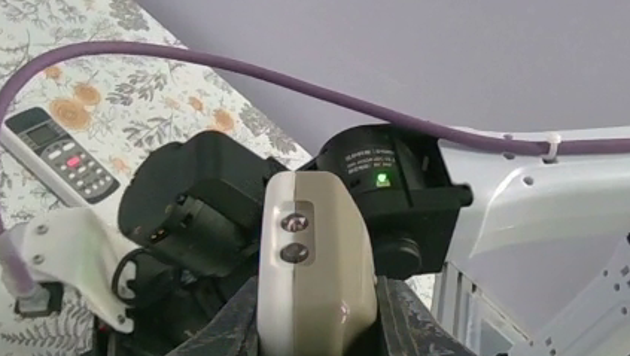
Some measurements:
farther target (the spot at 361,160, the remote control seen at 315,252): the spot at 361,160
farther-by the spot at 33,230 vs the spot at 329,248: 24.0 centimetres
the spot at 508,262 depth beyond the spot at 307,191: 79.0 centimetres
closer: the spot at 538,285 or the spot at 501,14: the spot at 501,14
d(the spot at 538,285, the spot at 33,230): 75.2 centimetres
